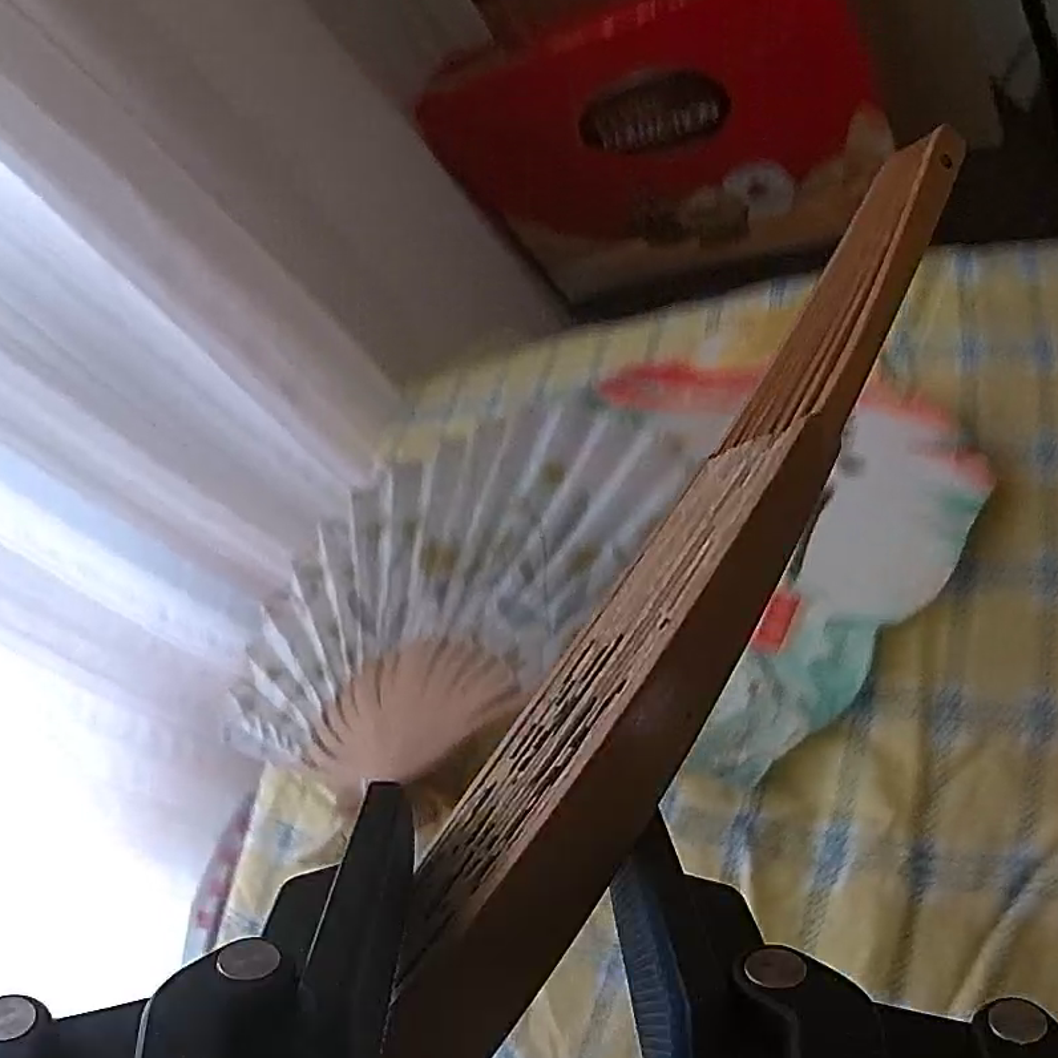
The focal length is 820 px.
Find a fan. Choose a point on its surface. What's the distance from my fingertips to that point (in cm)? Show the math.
Where the fingertips would meet: at (513, 823), depth: about 12.9 cm
Fan: at (428, 610), depth: about 33.6 cm
Ahead = object depth - fingertip depth = 33.6 - 12.9 = 20.7 cm
Right of the fingertips: about -3.3 cm
Down from the fingertips: about -3.1 cm
Straight-line distance = sqrt(ahead^2 + right^2 + down^2) = sqrt(20.7^2 + (-3.3)^2 + (-3.1)^2) = 21.2 cm
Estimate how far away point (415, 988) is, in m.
0.089
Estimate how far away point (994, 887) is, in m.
0.186
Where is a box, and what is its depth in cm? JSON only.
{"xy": [671, 125], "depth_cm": 51.6}
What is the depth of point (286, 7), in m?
0.376
